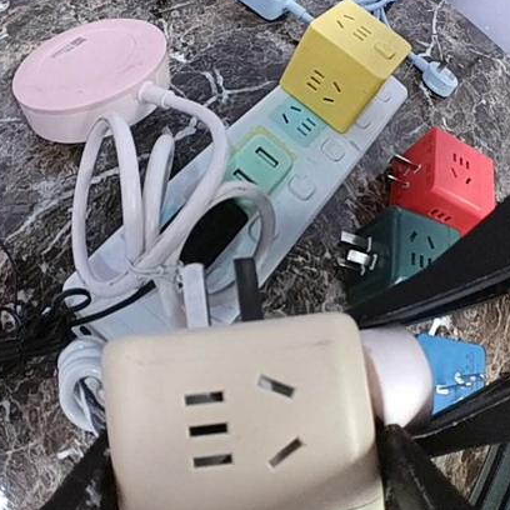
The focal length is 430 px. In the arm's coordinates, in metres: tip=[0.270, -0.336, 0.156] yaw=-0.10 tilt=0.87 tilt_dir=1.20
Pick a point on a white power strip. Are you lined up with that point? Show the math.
White power strip: pixel (288, 151)
Going straight down, the gripper lands at: (264, 452)
Error right in the picture ≈ 0.052 m
Error up in the picture ≈ 0.157 m
Picture right, in the arm's axes = (cos(yaw), sin(yaw)) = (cos(-0.10), sin(-0.10)) = (0.995, -0.100)
Picture up, in the arm's axes = (-sin(yaw), cos(yaw)) = (0.100, 0.995)
Move = error right · picture right + error up · picture up = 0.052 · (0.995, -0.100) + 0.157 · (0.100, 0.995) = (0.067, 0.151) m
Goal = tip + move = (0.270, -0.336) + (0.067, 0.151) = (0.337, -0.185) m
Length of the move = √(0.067² + 0.151²) = 0.165 m
Lined up (within 0.02 m)? 0.165 ≥ 0.02, so no
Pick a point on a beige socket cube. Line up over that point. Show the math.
Beige socket cube: pixel (241, 423)
Going straight down, the gripper lands at: (264, 452)
Error right in the picture ≈ -0.010 m
Error up in the picture ≈ 0.009 m
Picture right, in the arm's axes = (cos(yaw), sin(yaw)) = (cos(-0.10), sin(-0.10)) = (0.995, -0.100)
Picture up, in the arm's axes = (-sin(yaw), cos(yaw)) = (0.100, 0.995)
Move = error right · picture right + error up · picture up = -0.010 · (0.995, -0.100) + 0.009 · (0.100, 0.995) = (-0.009, 0.010) m
Goal = tip + move = (0.270, -0.336) + (-0.009, 0.010) = (0.261, -0.326) m
Length of the move = √((-0.009)² + 0.010²) = 0.013 m
Lined up already (within 0.02 m)? 0.013 < 0.02, so yes
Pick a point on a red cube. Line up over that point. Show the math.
Red cube: pixel (446, 185)
Going straight down, the gripper lands at: (264, 452)
Error right in the picture ≈ 0.159 m
Error up in the picture ≈ 0.143 m
Picture right, in the arm's axes = (cos(yaw), sin(yaw)) = (cos(-0.10), sin(-0.10)) = (0.995, -0.100)
Picture up, in the arm's axes = (-sin(yaw), cos(yaw)) = (0.100, 0.995)
Move = error right · picture right + error up · picture up = 0.159 · (0.995, -0.100) + 0.143 · (0.100, 0.995) = (0.173, 0.126) m
Goal = tip + move = (0.270, -0.336) + (0.173, 0.126) = (0.443, -0.210) m
Length of the move = √(0.173² + 0.126²) = 0.214 m
Lined up already (within 0.02 m)? 0.214 ≥ 0.02, so no
